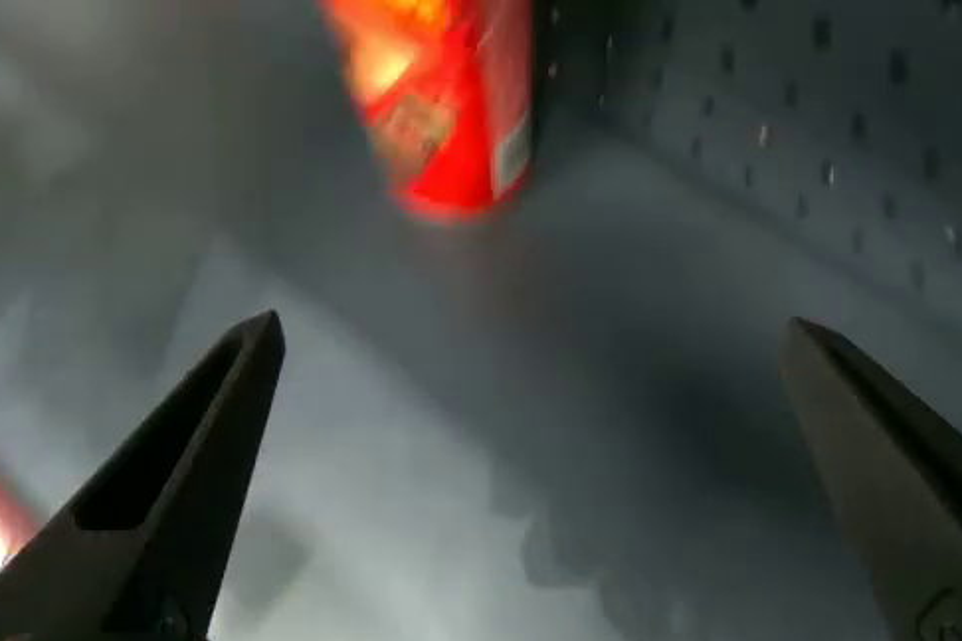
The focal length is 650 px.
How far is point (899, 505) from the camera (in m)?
0.09
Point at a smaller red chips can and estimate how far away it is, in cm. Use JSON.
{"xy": [444, 99], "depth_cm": 22.8}
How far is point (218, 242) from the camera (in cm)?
31.0
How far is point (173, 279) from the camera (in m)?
0.30
